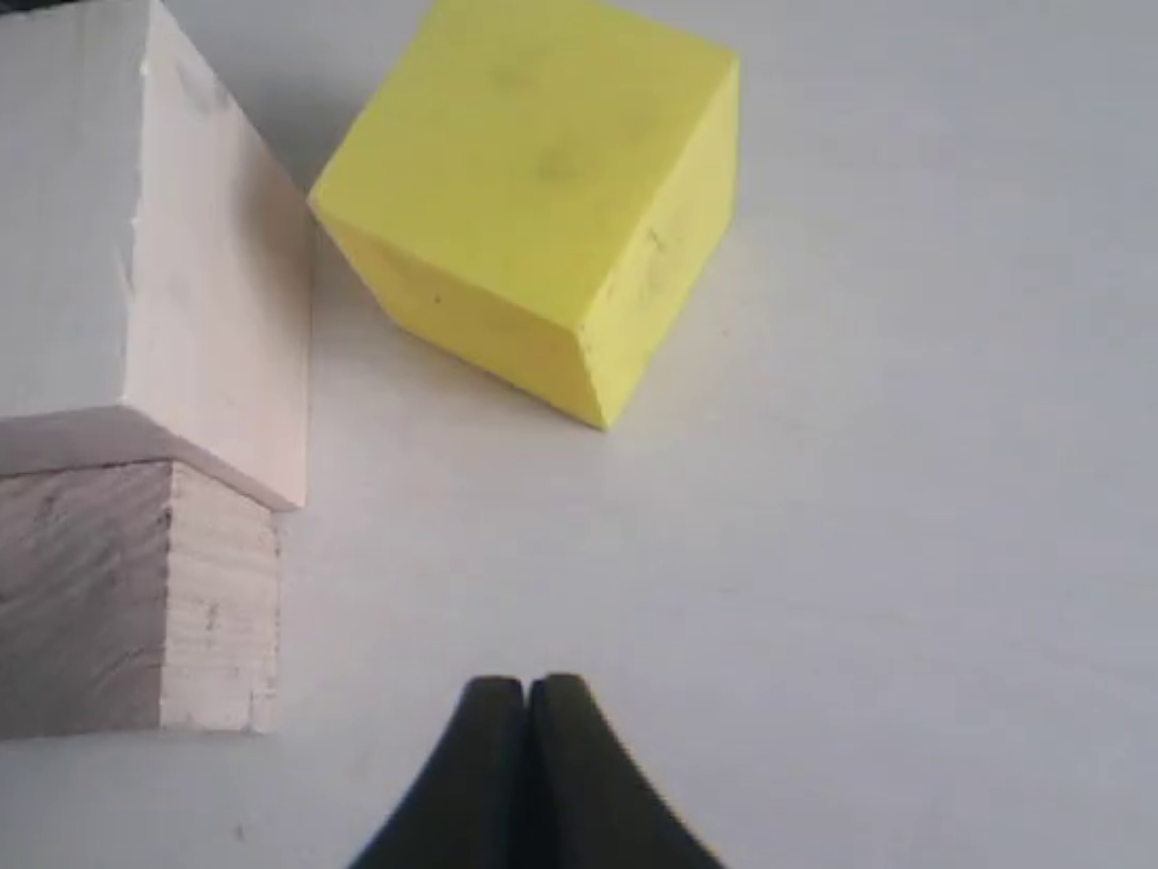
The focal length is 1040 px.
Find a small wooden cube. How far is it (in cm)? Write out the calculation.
Location: (106, 600)
Edges: (93, 469), (102, 730)
Apparent span = √((102 − 93)² + (730 − 469)²) = 261 px
Real span ≈ 4.9 cm
Distance from the camera = focal length × real span ÷ apparent span = 1040 × 4.9 ÷ 261 = 19.5 cm
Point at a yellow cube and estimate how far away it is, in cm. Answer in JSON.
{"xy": [528, 195], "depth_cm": 19.0}
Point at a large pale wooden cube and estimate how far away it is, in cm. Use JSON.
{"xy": [79, 237], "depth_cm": 18.0}
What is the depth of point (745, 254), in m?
0.243
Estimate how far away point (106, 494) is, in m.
0.197
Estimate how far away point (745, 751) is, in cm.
21.3
